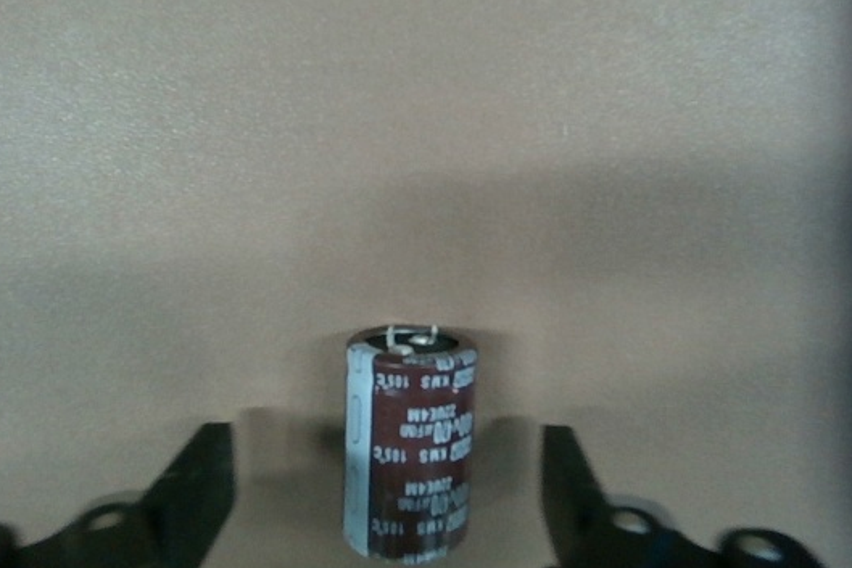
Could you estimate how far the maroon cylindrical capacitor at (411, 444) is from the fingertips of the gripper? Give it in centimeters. 4.0 centimeters.
